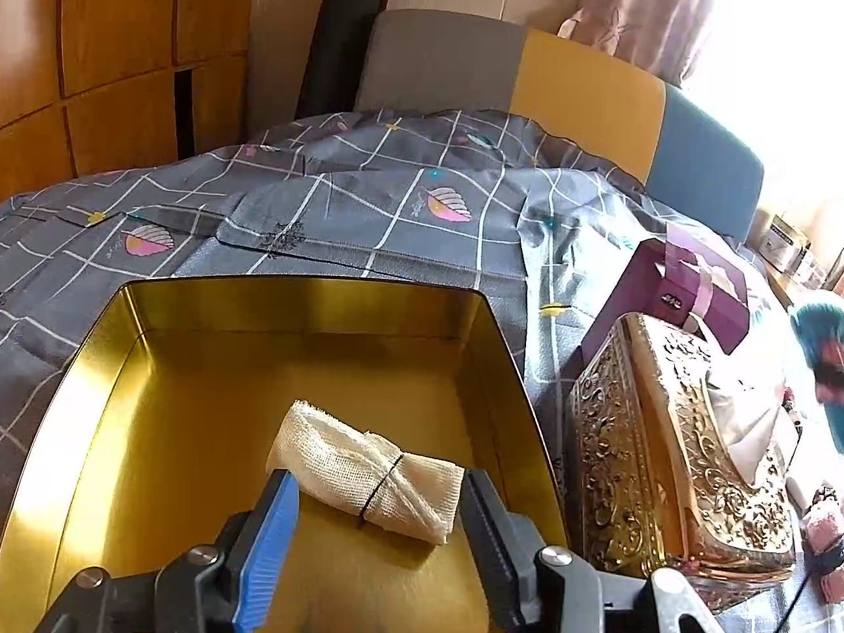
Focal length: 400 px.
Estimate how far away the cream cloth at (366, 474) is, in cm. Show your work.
Real size ≈ 4.4 cm
Opposite edges: (351, 512), (382, 438)
Apparent size = √((382 − 351)² + (512 − 438)²) = 80 px
Distance from the camera = focal length × real size / apparent size = 400 × 4.4 / 80 = 22.0 cm
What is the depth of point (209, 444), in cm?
23.7
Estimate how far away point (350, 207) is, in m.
0.45
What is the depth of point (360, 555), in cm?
20.2
